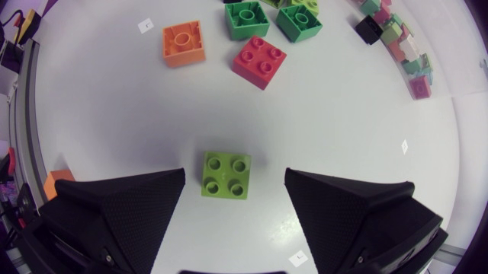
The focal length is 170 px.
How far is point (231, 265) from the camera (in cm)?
12.1
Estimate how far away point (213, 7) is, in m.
0.15
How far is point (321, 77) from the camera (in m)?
0.15
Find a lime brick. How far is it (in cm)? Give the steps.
Location: (226, 174)
Edge pixels: (202, 173), (249, 177)
Apparent size = √((249 - 202)² + (177 - 173)²) = 47 px
Physical size ≈ 3.1 cm
Distance = focal length × physical size / apparent size = 170 × 3.1 / 47 = 11.2 cm
